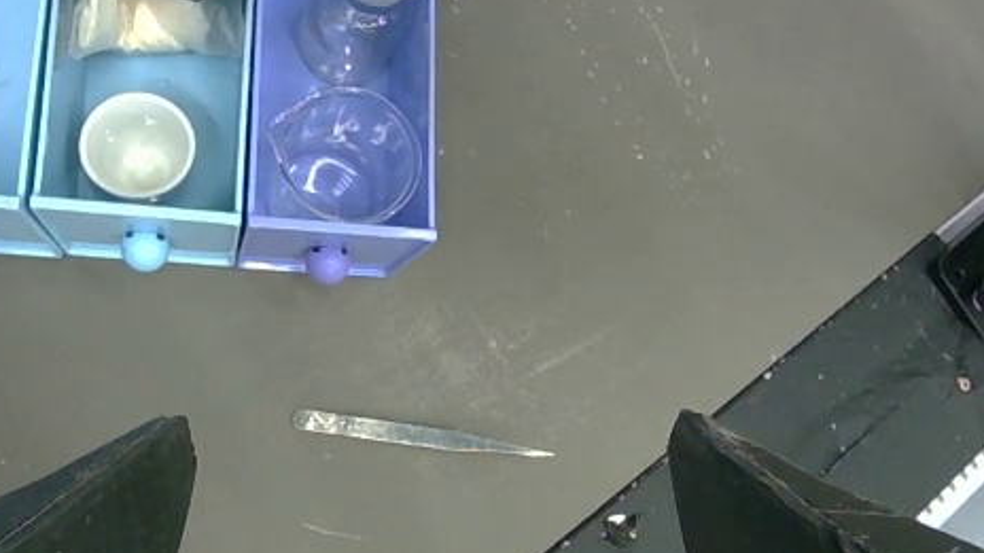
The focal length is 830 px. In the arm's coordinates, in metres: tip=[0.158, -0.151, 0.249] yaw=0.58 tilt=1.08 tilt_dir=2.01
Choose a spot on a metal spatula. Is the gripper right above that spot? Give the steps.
Metal spatula: at (423, 435)
Spot straight below the gripper: (299, 466)
Error right in the picture ≈ 0.058 m
Error up in the picture ≈ 0.015 m
Picture right, in the arm's axes = (cos(yaw), sin(yaw)) = (cos(0.58), sin(0.58)) = (0.836, 0.548)
Picture up, in the arm's axes = (-sin(yaw), cos(yaw)) = (-0.548, 0.836)
Move = error right × picture right + error up × picture up = 0.058 × (0.836, 0.548) + 0.015 × (-0.548, 0.836) = (0.040, 0.044) m
Target = tip + move = (0.158, -0.151) + (0.040, 0.044) = (0.198, -0.107) m
Length of the move = √(0.040² + 0.044²) = 0.059 m
Lined up (within 0.02 m)? 0.059 ≥ 0.02, so no
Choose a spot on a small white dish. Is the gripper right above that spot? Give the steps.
Small white dish: at (136, 145)
Spot straight below the gripper: (299, 466)
Error right in the picture ≈ -0.076 m
Error up in the picture ≈ 0.131 m
Picture right, in the arm's axes = (cos(yaw), sin(yaw)) = (cos(0.58), sin(0.58)) = (0.836, 0.548)
Picture up, in the arm's axes = (-sin(yaw), cos(yaw)) = (-0.548, 0.836)
Move = error right × picture right + error up × picture up = -0.076 × (0.836, 0.548) + 0.131 × (-0.548, 0.836) = (-0.135, 0.068) m
Target = tip + move = (0.158, -0.151) + (-0.135, 0.068) = (0.023, -0.083) m
Length of the move = √((-0.135)² + 0.068²) = 0.151 m
Lined up (within 0.02 m)? 0.151 ≥ 0.02, so no
